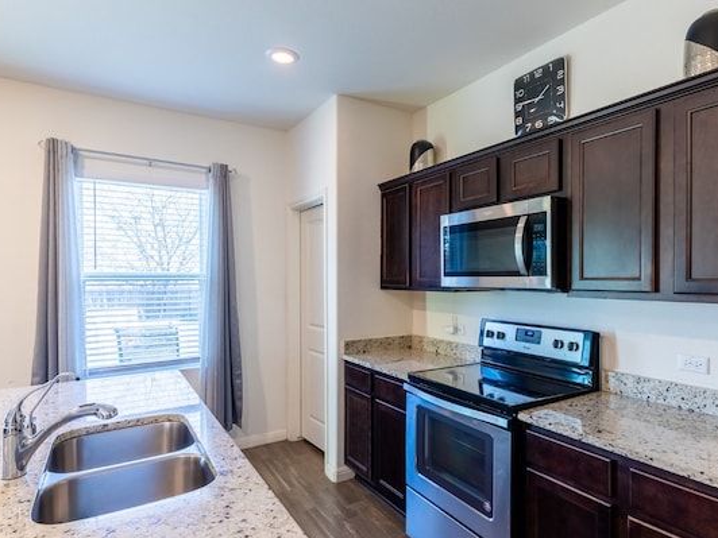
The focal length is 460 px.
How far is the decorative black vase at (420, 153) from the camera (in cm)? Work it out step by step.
Opposite edges: (421, 139), (421, 169)
Physical size ~ 21.3 cm
Size in pixels = 169 - 139 = 30 px
Distance = focal length * physical size / size in pixels = 460 * 21.3 / 30 = 326.6 cm
